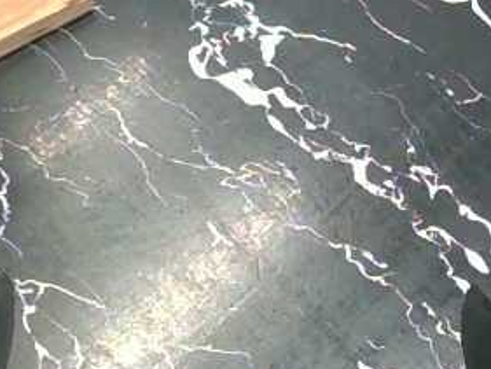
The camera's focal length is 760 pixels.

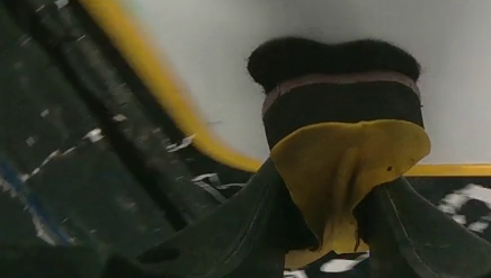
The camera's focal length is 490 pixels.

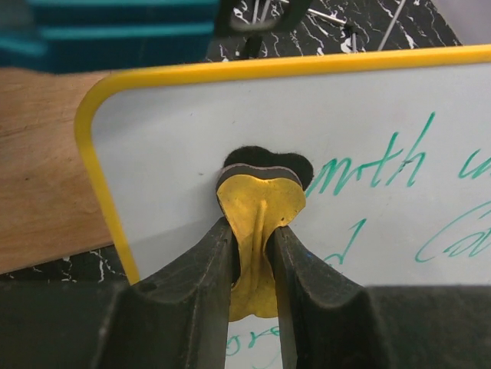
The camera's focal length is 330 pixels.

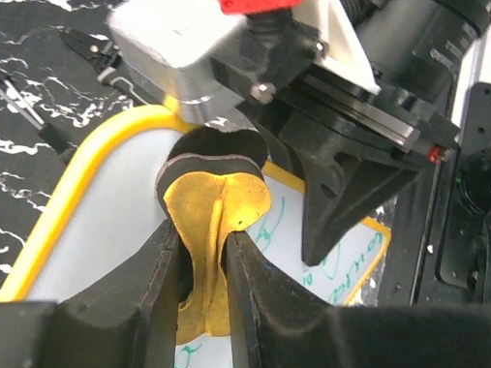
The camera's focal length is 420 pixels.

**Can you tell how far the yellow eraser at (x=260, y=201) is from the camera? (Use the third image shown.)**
roughly 13.1 centimeters

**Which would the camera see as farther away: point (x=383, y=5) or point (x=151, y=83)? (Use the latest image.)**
point (x=383, y=5)

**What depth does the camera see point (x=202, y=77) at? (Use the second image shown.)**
roughly 20.0 centimeters

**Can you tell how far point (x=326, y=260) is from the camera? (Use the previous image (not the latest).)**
roughly 17.8 centimeters

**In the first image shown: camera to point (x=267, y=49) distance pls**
roughly 40.9 centimeters

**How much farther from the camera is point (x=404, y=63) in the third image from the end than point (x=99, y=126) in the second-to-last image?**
4.2 centimeters

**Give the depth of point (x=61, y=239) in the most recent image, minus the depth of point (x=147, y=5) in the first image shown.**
-27.6 centimeters

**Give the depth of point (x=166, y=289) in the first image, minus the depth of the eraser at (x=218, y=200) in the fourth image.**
21.8 centimeters

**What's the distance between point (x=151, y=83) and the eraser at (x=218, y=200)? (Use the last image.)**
roughly 4.0 centimeters

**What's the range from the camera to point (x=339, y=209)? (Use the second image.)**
roughly 12.3 centimeters

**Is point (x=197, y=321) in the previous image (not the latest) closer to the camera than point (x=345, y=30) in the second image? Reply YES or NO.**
YES

